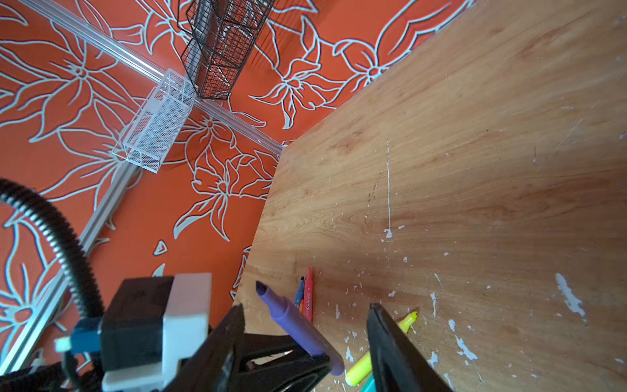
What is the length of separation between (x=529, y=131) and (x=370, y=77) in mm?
401

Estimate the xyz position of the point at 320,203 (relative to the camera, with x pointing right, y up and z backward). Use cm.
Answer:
(3.4, -3.0, -51.0)

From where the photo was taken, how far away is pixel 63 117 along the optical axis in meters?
0.598

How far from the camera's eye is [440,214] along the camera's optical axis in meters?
0.271

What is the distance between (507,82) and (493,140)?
75 millimetres

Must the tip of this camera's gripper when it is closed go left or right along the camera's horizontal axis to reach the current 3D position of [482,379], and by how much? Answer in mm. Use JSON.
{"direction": "right", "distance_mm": 151}

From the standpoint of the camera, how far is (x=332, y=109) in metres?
0.693

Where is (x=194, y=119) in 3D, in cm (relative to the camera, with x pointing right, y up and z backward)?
(-40.1, 23.5, -79.1)

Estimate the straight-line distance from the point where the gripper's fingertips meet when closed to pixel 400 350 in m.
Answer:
0.041

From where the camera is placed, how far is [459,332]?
0.694ft

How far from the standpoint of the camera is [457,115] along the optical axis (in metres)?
0.307

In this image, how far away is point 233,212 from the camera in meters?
0.805

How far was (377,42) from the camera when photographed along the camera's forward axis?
489 mm

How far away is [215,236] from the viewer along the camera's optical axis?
75.4 centimetres

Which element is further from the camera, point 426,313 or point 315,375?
point 426,313

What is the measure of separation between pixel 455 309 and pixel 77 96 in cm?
96.5

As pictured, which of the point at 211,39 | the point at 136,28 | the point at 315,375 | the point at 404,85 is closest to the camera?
the point at 315,375

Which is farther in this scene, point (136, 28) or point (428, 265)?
point (136, 28)

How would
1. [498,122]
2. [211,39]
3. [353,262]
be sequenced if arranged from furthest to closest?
[211,39] > [353,262] > [498,122]

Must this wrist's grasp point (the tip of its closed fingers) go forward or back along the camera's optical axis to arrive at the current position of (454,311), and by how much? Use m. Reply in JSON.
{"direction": "forward", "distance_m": 0.127}

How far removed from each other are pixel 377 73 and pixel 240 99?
0.458 m

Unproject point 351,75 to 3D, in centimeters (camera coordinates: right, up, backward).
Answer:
(11.8, 27.8, -57.6)

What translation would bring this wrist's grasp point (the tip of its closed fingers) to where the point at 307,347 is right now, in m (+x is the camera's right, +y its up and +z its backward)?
(0.002, -0.058, -0.067)

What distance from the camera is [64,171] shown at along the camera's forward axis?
580 millimetres

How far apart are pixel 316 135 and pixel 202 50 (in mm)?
376

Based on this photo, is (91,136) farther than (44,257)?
Yes

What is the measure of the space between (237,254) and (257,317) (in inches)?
11.32
